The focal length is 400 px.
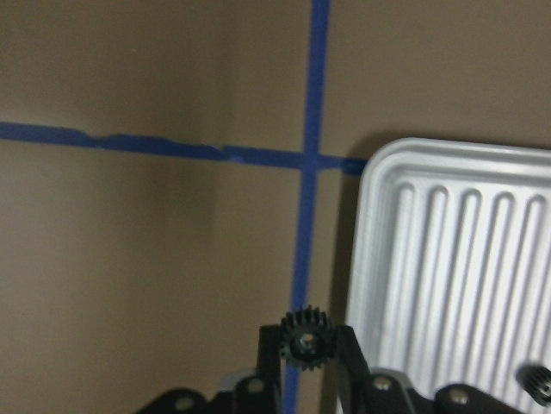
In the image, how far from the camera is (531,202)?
242 millimetres

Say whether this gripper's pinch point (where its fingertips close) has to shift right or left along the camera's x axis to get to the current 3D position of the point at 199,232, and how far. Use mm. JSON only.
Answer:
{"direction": "left", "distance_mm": 60}

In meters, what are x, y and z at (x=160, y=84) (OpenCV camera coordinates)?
(-0.066, -0.069, 0.228)

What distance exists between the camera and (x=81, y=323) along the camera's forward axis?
258 mm

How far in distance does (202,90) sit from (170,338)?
157 mm

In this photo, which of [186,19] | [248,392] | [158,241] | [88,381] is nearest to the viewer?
[248,392]

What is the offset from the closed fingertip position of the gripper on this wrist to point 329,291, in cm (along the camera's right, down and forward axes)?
(2.1, -0.4, 9.4)

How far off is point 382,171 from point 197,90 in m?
0.115

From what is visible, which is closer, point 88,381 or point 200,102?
point 200,102

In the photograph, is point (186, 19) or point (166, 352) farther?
point (166, 352)

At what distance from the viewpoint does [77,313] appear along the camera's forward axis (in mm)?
257

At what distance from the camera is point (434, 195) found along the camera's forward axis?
0.240 meters

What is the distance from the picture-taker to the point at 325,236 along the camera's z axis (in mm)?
247

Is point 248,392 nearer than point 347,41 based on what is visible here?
Yes

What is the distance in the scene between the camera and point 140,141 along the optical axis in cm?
23.4

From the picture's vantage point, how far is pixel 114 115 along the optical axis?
231 millimetres

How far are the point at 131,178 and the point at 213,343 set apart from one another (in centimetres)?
11.8

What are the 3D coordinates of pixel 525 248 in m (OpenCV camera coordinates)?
(0.154, 0.026, 0.248)

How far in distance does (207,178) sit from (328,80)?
0.296 ft

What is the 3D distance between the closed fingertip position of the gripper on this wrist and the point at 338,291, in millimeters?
98

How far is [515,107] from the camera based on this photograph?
23.1 centimetres

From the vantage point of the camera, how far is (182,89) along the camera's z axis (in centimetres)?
22.8

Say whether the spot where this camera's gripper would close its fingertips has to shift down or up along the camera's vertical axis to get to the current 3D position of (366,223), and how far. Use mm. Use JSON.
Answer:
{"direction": "up", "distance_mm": 48}

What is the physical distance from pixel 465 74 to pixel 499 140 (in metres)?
0.044

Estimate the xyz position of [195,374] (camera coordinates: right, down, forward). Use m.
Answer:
(-0.055, 0.111, 0.266)

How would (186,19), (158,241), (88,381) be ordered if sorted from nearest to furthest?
1. (186,19)
2. (158,241)
3. (88,381)

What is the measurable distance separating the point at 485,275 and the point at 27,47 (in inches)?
11.90
